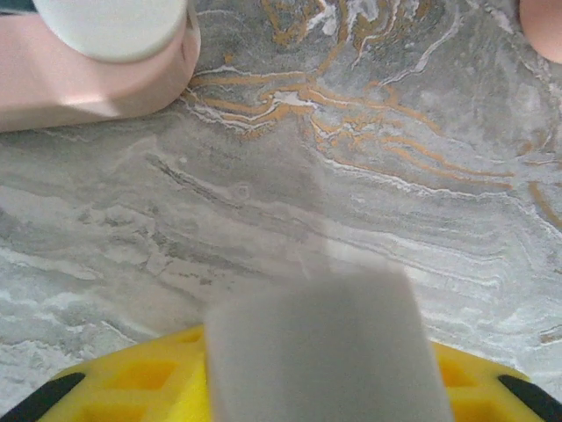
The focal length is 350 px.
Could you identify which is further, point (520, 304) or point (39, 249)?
point (520, 304)

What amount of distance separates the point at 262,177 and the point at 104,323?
0.184 feet

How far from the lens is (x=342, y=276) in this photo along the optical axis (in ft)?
0.319

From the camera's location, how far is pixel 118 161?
0.086m

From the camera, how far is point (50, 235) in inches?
3.35

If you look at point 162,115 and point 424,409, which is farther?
point 162,115

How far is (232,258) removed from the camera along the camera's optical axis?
0.303 feet

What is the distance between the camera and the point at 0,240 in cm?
8.4

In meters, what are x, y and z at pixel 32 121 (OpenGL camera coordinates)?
(-0.053, 0.019, -0.071)

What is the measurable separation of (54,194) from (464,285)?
0.380ft

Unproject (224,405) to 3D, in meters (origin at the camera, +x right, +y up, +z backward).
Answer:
(-0.012, -0.038, -0.066)

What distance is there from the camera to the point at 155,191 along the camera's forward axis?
88 millimetres

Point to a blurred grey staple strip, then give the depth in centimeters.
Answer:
(316, 343), 6.6 centimeters

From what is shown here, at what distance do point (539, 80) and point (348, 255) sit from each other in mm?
77

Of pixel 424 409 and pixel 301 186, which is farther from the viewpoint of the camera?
pixel 301 186

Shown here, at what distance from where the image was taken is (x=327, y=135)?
93mm

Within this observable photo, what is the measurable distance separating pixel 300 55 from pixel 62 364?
3.99 inches

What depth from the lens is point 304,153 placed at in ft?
0.304
